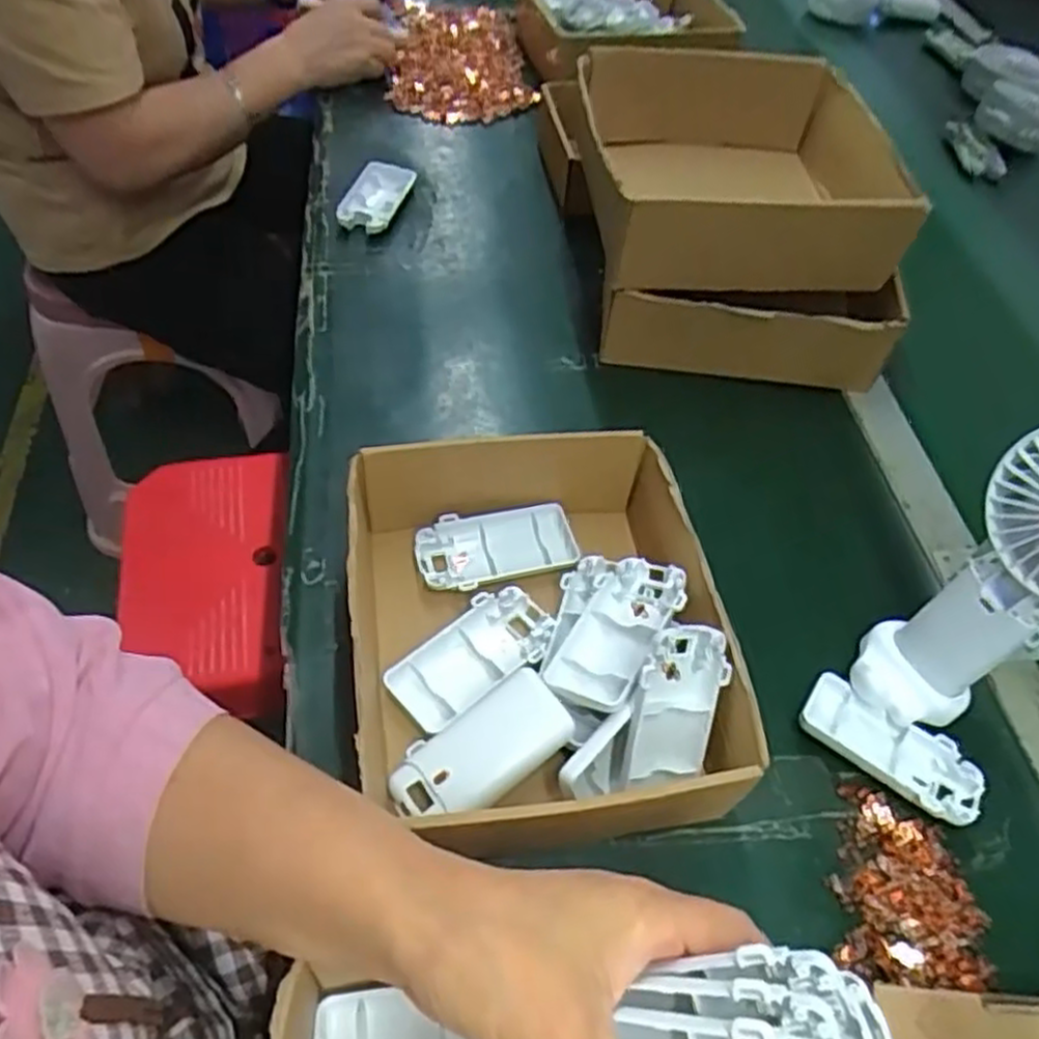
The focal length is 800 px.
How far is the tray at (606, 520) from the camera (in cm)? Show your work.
Edges: (555, 433), (555, 847)
Real size ≈ 22.1 cm
Apparent size = 847 - 433 = 414 px
Distance = focal length × real size / apparent size = 800 × 22.1 / 414 = 42.7 cm
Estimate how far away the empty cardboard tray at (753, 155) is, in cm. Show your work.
Edges: (590, 198), (926, 198)
Real size ≈ 25.2 cm
Apparent size = 926 - 590 = 336 px
Distance = focal length × real size / apparent size = 800 × 25.2 / 336 = 60.0 cm
